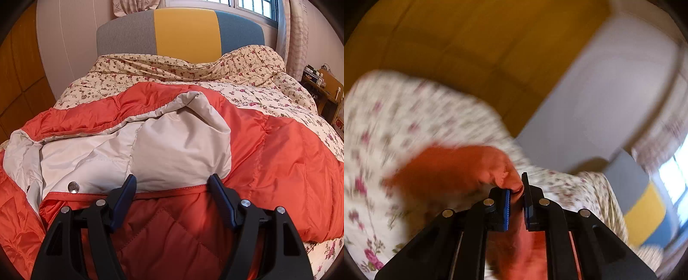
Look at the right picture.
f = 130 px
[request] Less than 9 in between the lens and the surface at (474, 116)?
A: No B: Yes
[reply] A
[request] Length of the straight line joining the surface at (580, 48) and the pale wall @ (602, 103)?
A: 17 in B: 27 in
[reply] B
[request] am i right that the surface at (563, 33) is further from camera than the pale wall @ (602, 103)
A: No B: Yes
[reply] A
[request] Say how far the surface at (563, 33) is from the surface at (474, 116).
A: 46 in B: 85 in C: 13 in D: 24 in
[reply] A
